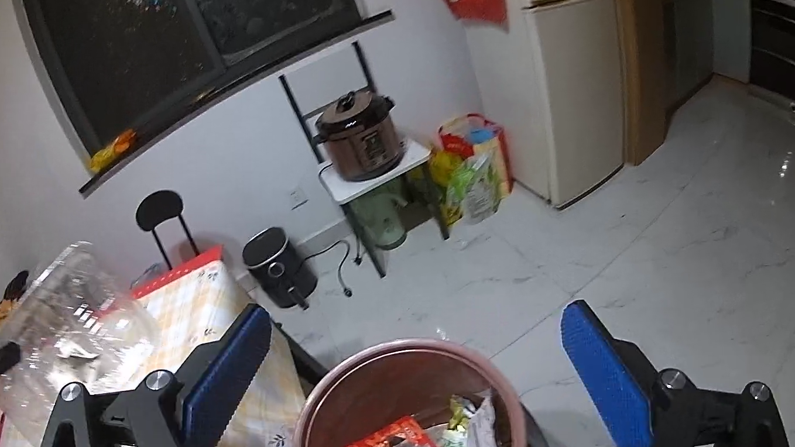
Is the brown pressure cooker's width under 5 inches? Return a boolean.
false
Estimate the distance that separates the brown bin at (x=390, y=381) and the brown pressure cooker at (x=355, y=127). Report lengths in inches. Leave out the unit.
35.1
I want to know how far the brown pressure cooker is from the camera. Report lengths in inches. Leave out the unit.
45.8
